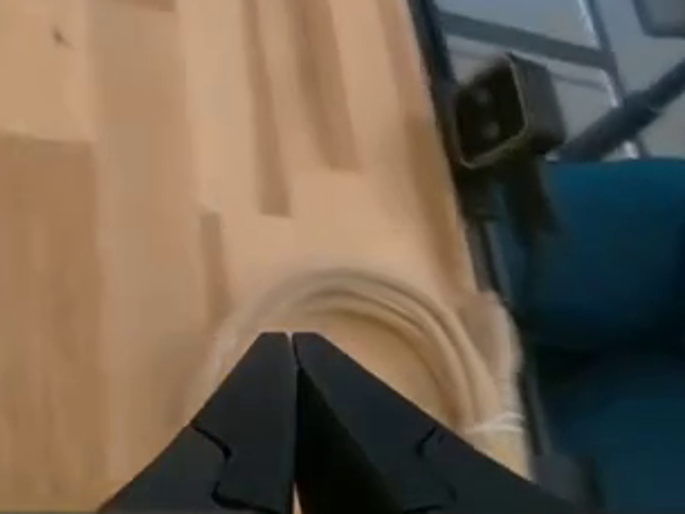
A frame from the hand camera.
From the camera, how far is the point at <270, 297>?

Roughly 30.0 centimetres from the viewpoint.

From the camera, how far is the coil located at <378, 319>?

Roughly 32.8 centimetres from the viewpoint.

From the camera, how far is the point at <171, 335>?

Roughly 27.3 centimetres from the viewpoint.

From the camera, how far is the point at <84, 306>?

Roughly 25.8 centimetres from the viewpoint.

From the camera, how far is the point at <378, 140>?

Roughly 36.9 centimetres from the viewpoint.

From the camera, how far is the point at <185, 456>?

Roughly 6.7 centimetres from the viewpoint.

